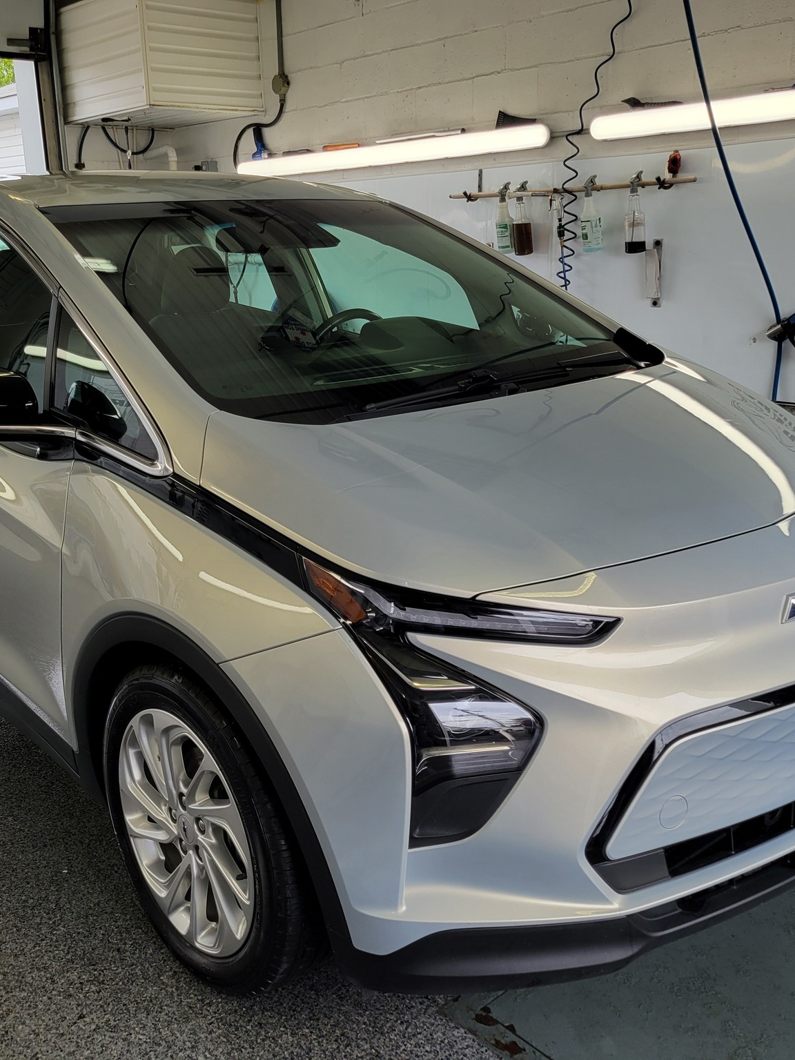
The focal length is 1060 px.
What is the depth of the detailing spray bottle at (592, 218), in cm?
473.3
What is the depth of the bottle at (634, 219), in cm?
445.1
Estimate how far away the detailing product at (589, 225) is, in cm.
473.3
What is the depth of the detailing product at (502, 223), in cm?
511.7
